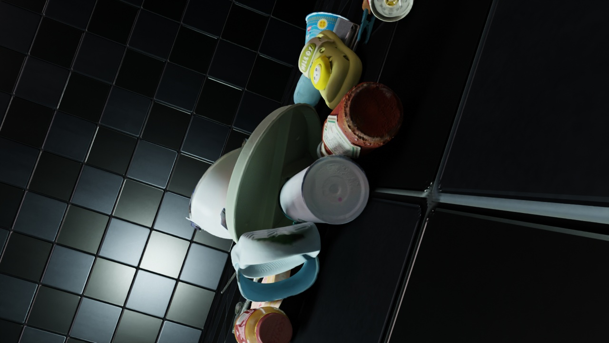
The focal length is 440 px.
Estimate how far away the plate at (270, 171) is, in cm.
63.0
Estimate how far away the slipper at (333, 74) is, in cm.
70.4
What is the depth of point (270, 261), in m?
0.462
